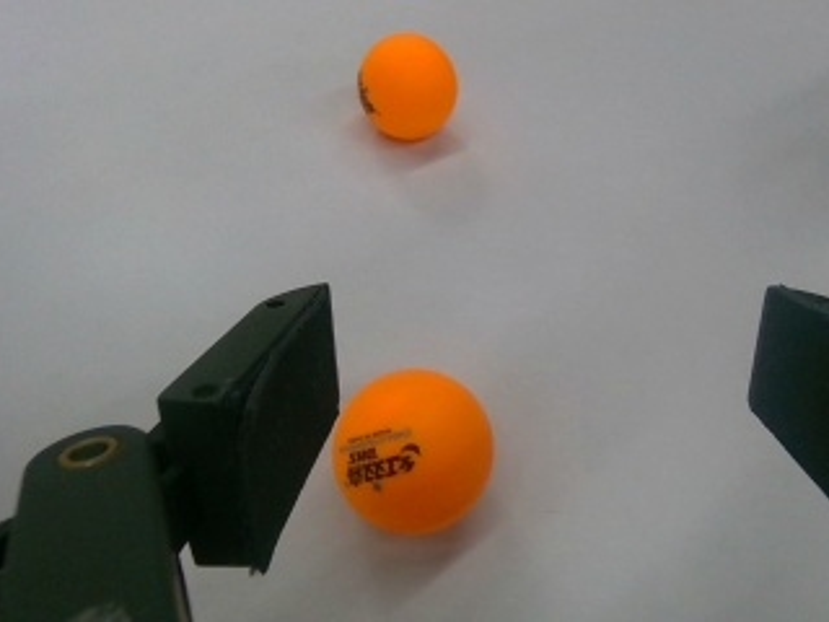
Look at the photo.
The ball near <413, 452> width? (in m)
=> Looks like 0.037m.
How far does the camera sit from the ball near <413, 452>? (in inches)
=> It's 4.8in away.
